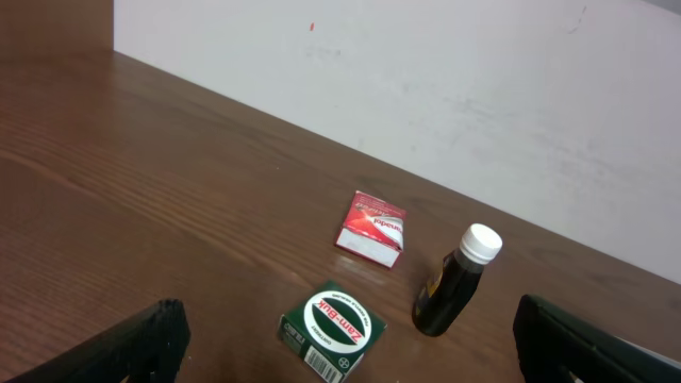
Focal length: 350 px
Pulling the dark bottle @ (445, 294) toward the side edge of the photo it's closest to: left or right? right
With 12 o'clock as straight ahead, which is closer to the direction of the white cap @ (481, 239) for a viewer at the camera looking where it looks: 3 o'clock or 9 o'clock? 3 o'clock
